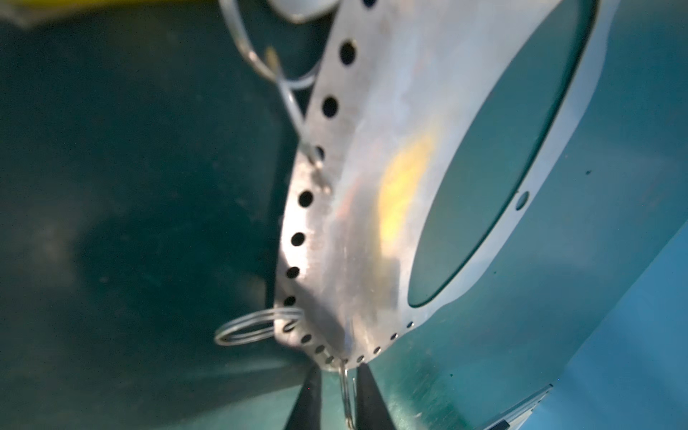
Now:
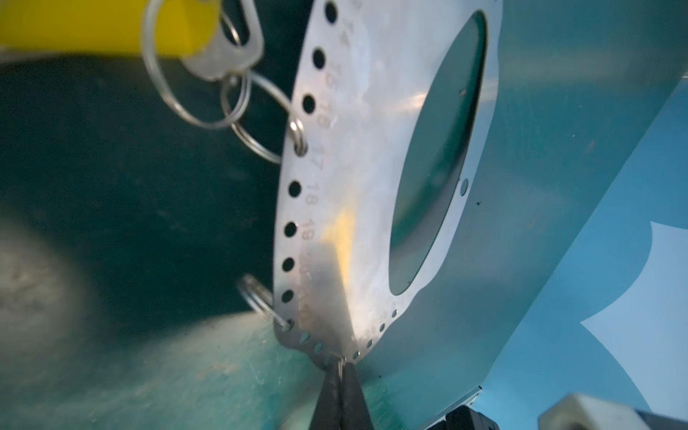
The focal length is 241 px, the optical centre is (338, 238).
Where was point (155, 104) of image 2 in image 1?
[230, 56]
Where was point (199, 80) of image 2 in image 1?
[281, 21]
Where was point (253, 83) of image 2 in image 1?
moved
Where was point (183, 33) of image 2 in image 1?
out of view
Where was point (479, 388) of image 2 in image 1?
[550, 386]
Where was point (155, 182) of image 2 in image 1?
[232, 155]
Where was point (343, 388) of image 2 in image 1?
on the gripper
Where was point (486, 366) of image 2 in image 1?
[560, 362]
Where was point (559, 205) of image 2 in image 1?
[682, 169]
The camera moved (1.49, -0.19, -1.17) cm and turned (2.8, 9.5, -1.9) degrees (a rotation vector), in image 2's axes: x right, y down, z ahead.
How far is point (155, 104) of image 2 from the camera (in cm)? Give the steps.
Same point in image 1: (230, 56)
Lens distortion: small, but non-square pixels can throw off triangulation
Depth by eye: about 5.4 cm
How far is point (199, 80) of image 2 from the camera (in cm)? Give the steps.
Same point in image 1: (281, 21)
Lens distortion: small, but non-square pixels can throw off triangulation
Depth by eye: about 5.7 cm
